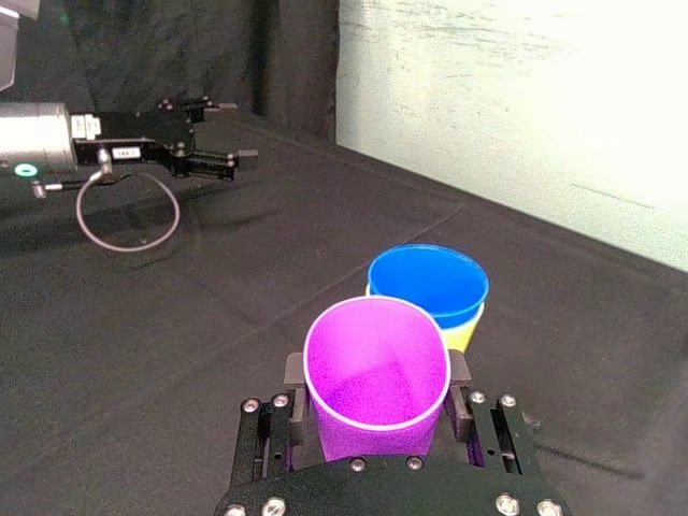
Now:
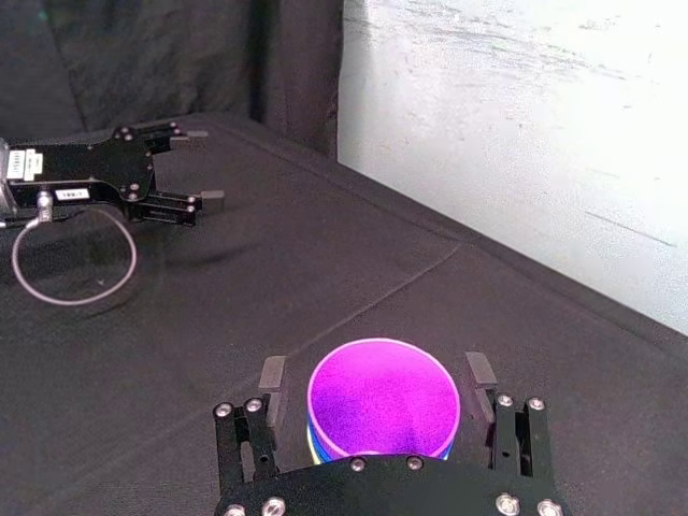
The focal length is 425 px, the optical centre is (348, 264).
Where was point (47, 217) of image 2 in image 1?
[109, 170]
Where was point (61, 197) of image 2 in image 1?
[117, 155]
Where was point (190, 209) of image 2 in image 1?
[230, 164]
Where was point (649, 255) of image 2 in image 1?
[630, 218]
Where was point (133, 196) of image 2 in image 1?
[181, 152]
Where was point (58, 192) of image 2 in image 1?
[114, 151]
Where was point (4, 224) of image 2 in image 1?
[61, 186]
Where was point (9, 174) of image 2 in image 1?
[73, 134]
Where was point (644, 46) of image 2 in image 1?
[613, 29]
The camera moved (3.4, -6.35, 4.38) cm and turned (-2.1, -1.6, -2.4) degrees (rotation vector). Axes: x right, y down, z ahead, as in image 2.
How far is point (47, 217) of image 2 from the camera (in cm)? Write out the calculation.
Same point in image 1: (109, 170)
Lens distortion: small
With the camera's turn undone = (109, 170) rotated by (2.1, 1.6, 2.4) degrees = (127, 145)
Parallax in x = 127 − 47 = 80 px
Pixels from centre = 127 − 348 = -221 px
Depth = (focal length × move right − pixels from centre × move ahead) / parallax = (425 × 3.4 − (-221) × 4.38) / 80 = (1445 − (-967.98)) / 80 = 2412.98 / 80 = 30.2 cm
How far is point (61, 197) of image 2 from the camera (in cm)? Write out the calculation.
Same point in image 1: (117, 155)
Lens distortion: small
With the camera's turn undone = (117, 155) rotated by (2.1, 1.6, 2.4) degrees = (135, 131)
Parallax in x = 135 − 61 = 74 px
Pixels from centre = 135 − 348 = -213 px
Depth = (focal length × move right − pixels from centre × move ahead) / parallax = (425 × 3.4 − (-213) × 4.38) / 74 = (1445 − (-932.94)) / 74 = 2377.94 / 74 = 32.1 cm
